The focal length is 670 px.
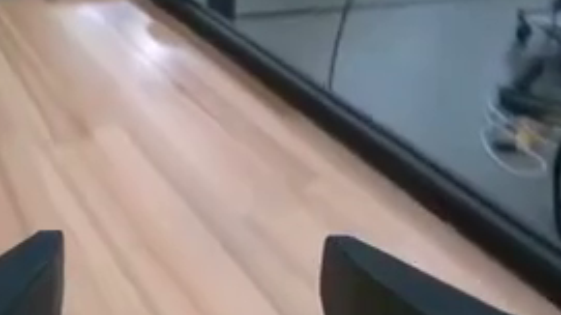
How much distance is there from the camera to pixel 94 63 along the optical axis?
1.764ft

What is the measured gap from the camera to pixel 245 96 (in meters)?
0.522

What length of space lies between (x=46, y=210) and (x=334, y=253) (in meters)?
0.288

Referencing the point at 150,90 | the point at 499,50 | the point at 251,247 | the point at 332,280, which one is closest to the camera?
the point at 332,280

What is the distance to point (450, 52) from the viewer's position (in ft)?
10.706

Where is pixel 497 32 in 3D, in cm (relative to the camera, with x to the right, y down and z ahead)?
(104.5, -62.3, 359.5)

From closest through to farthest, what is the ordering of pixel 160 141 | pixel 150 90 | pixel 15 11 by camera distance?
pixel 160 141
pixel 150 90
pixel 15 11

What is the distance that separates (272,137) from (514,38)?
329.6 cm

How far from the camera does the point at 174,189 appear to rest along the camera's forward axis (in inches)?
15.71

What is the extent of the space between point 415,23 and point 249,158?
128.04 inches

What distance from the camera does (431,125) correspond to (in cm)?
258.3

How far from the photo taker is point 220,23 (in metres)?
0.615

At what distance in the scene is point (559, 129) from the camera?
8.702 feet

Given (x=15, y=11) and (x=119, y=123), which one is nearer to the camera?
(x=119, y=123)

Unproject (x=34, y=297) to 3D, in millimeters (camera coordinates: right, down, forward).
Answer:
(-31, 18, 80)

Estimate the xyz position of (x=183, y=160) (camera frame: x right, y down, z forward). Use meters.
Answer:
(-0.063, 0.002, 0.429)

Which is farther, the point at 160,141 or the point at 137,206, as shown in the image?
the point at 160,141

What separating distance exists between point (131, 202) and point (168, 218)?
0.98 inches

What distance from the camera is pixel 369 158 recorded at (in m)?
0.463

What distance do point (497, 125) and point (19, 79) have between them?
236.3 cm

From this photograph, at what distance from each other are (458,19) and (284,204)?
348.4 centimetres

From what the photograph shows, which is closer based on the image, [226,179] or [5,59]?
[226,179]

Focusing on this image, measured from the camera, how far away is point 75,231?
1.141 ft
